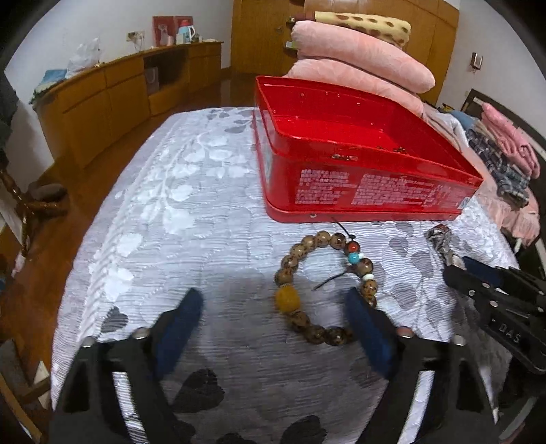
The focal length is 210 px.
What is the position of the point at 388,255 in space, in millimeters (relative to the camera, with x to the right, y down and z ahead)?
(91, 18, 148)

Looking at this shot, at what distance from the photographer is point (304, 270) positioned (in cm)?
13.4

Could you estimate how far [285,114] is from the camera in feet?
0.963

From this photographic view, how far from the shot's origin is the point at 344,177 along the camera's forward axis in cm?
12.7

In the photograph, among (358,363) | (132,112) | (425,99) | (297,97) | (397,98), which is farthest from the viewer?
(425,99)

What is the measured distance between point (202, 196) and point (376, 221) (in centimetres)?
15.2

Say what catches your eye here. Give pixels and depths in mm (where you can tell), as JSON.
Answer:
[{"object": "brown beaded bracelet", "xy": [328, 287]}, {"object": "wooden floor", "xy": [51, 239]}, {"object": "red tin", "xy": [341, 191], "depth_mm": 137}, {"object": "wooden sideboard", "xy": [119, 89], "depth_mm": 880}]

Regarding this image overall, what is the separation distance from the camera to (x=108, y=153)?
3.348 ft

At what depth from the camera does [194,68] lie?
5.065 feet

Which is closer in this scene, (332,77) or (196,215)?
(196,215)

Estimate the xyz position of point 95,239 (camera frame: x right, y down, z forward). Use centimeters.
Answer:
(-14.8, 0.6, 12.8)

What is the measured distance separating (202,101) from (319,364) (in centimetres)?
217.5

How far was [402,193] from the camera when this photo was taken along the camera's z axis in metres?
0.143

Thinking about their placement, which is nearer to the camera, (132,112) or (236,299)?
(236,299)

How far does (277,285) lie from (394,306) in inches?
3.29

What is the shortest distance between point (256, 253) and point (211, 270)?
0.031 meters

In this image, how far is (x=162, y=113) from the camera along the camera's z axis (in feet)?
4.645

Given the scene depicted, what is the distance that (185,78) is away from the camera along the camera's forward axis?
153.1 cm
